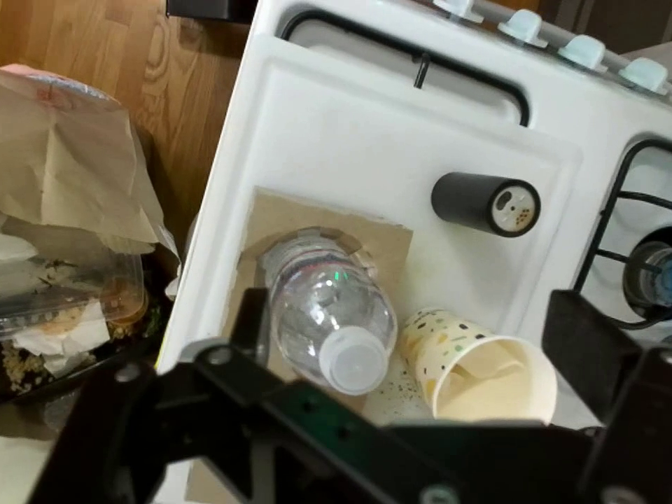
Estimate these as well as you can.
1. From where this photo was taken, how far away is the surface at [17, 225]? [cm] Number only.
50.7
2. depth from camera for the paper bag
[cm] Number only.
50.3
